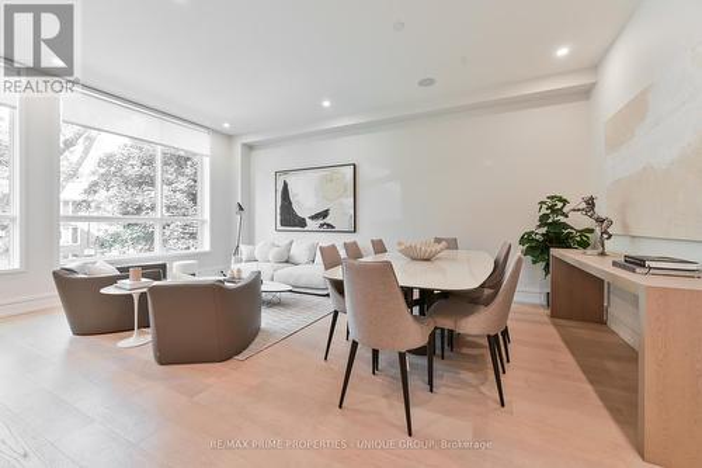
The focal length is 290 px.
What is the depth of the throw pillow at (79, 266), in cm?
299.3
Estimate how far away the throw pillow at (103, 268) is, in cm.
302.1
